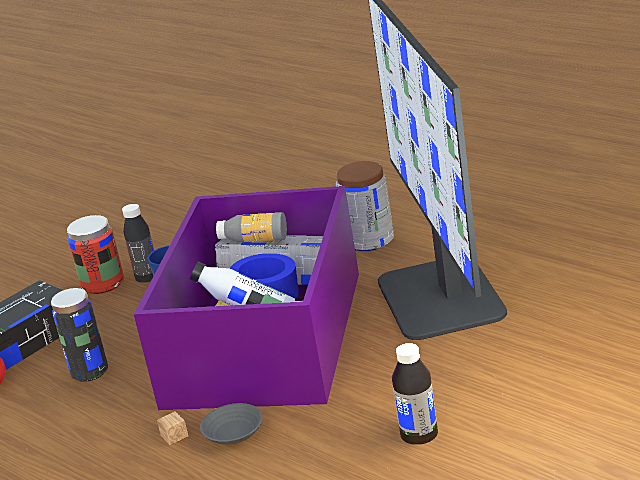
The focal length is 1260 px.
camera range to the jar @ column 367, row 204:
2.19 metres
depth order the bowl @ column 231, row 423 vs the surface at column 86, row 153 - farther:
The surface at column 86, row 153
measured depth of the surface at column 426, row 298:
2.04 metres
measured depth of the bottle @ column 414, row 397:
1.69 metres
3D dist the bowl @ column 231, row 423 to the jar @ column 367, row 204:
0.53 metres
